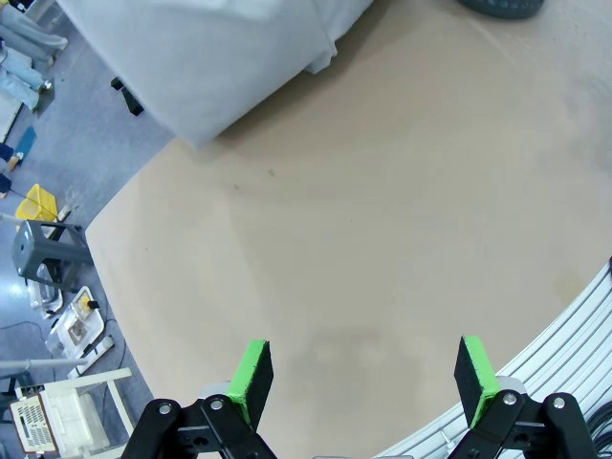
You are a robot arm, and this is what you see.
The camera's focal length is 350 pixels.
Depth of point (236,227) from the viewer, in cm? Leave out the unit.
48.9

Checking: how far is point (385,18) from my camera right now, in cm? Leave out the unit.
48.8

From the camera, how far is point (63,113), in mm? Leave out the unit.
2135

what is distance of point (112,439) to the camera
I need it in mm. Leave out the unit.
1456

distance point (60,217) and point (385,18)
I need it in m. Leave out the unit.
2.233

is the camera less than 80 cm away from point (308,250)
Yes.

